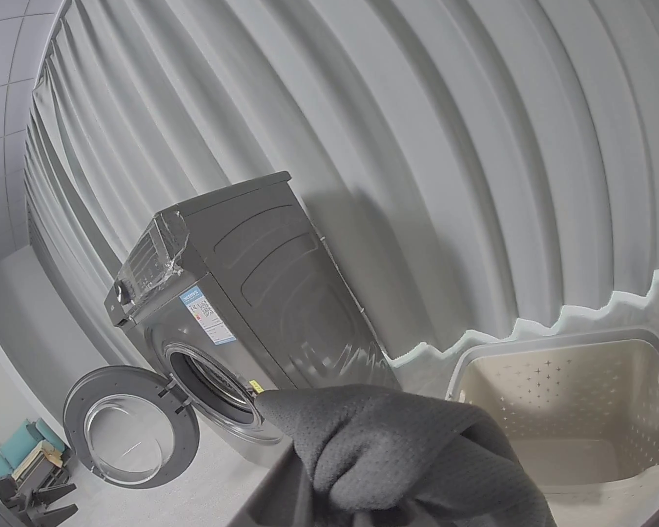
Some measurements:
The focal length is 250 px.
the spot at (431, 206) camera distance = 79.1 centimetres
depth at the spot at (234, 83) = 71.9 centimetres
the spot at (511, 286) distance to camera = 77.3 centimetres
nearer the camera, the spot at (190, 152) or the spot at (254, 381) = The spot at (254, 381)
